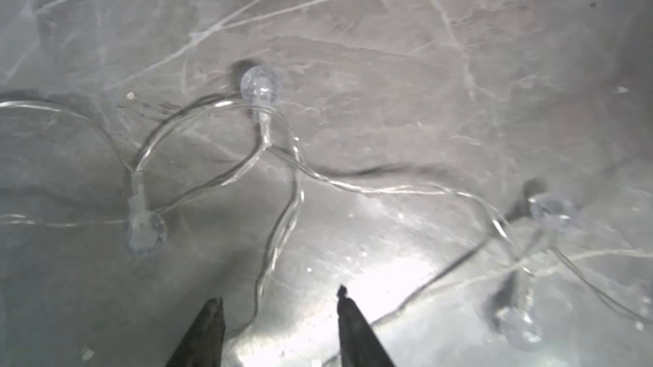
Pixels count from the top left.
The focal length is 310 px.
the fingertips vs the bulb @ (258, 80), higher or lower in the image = Lower.
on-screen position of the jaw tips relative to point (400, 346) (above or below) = Above.
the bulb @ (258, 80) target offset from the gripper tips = 1 cm to the left, 5 cm up, 7 cm forward.
